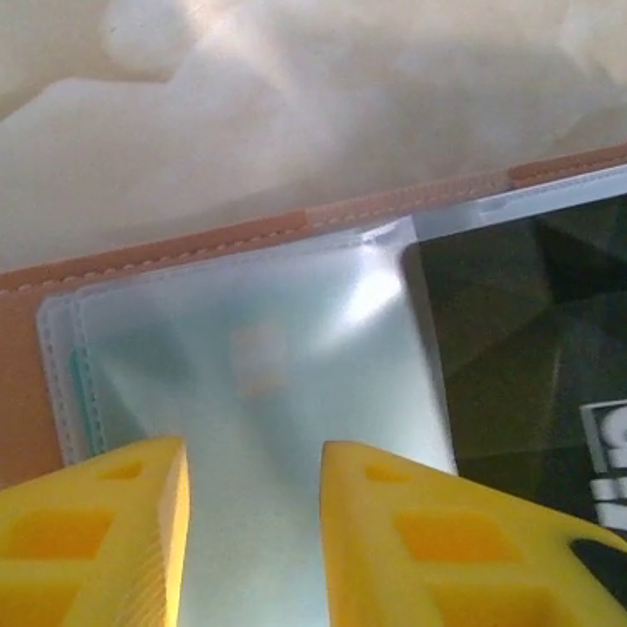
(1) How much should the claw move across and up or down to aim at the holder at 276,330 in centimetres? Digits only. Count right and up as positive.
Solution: [0.3, 1.4]
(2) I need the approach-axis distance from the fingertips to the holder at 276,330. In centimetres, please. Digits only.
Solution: 1.5
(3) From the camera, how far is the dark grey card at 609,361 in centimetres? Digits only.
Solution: 9.4
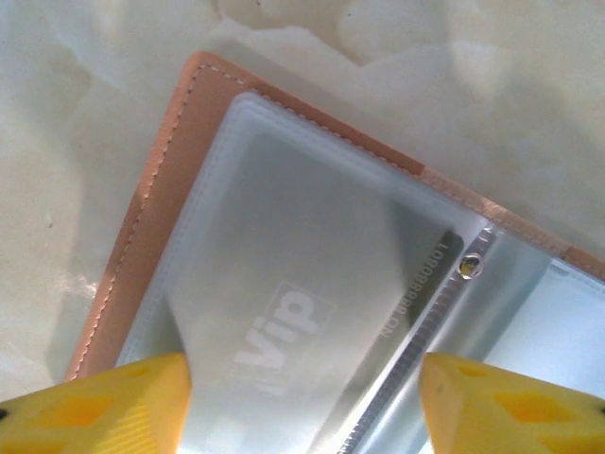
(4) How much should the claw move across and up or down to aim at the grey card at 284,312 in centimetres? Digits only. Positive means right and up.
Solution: [-0.5, 1.5]
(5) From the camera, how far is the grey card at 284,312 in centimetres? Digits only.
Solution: 9.1
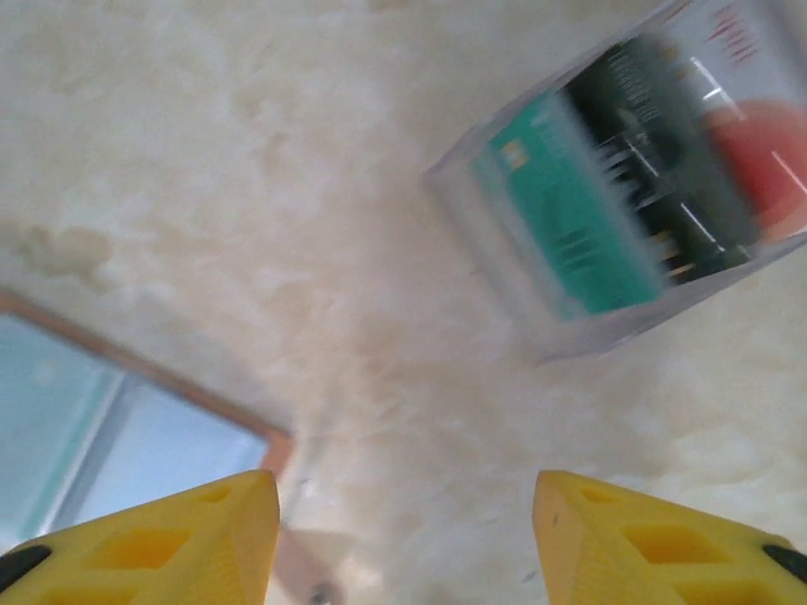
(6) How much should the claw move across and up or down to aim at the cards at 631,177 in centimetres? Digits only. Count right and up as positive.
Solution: [8.8, 3.5]
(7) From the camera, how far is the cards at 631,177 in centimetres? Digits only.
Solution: 19.1
